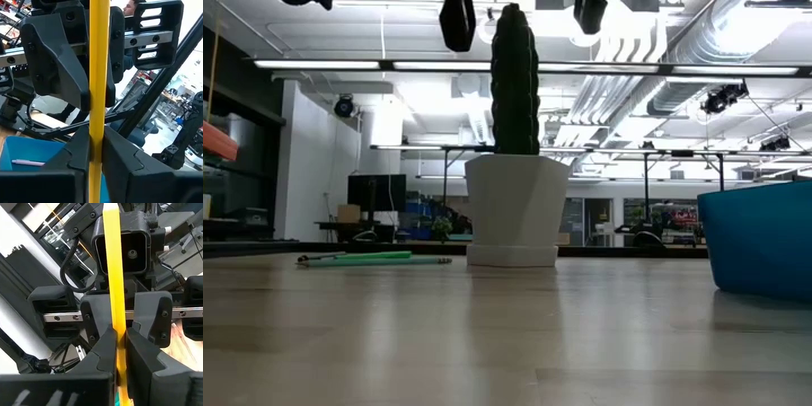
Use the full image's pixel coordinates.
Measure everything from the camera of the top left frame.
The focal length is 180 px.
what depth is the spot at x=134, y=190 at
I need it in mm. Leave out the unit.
63
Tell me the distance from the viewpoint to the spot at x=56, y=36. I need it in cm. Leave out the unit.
13.1
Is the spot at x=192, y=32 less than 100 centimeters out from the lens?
Yes.
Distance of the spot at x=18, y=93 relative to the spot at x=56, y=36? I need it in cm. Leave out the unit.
43.2
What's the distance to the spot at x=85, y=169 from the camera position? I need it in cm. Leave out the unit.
6.0
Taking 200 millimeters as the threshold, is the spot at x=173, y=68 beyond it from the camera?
Yes.
